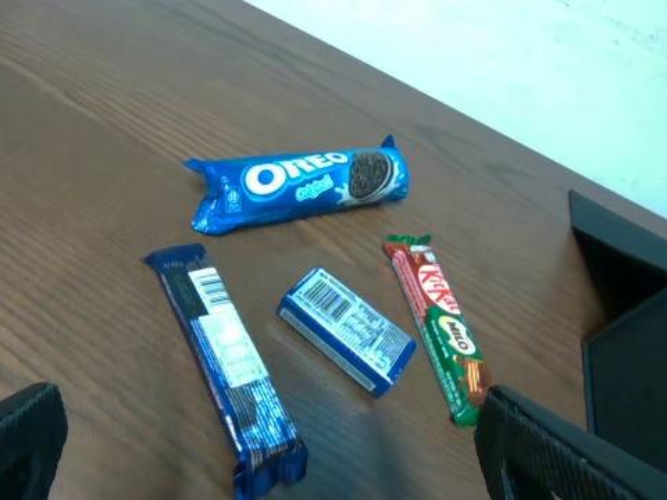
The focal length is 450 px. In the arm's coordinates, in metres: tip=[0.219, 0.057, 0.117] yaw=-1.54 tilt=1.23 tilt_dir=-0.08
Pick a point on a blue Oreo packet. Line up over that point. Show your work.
Blue Oreo packet: at (278, 188)
Going straight down, the gripper lands: below the image
Offset right in the image ~ 0.036 m
Offset up in the image ~ 0.195 m
Image right, in the arm's axes = (cos(yaw), sin(yaw)) = (cos(-1.54), sin(-1.54)) = (0.031, -1.000)
Image up, in the arm's axes = (-sin(yaw), cos(yaw)) = (1.000, 0.031)
Move = offset right * image right + offset up * image up = 0.036 * (0.031, -1.000) + 0.195 * (1.000, 0.031) = (0.196, -0.030) m
Goal = tip + move = (0.219, 0.057) + (0.196, -0.030) = (0.415, 0.027) m
Distance to move = sqrt(0.196**2 + (-0.030)**2) = 0.198 m
Lined up already (within 0.02 m)? 0.198 >= 0.02, so no
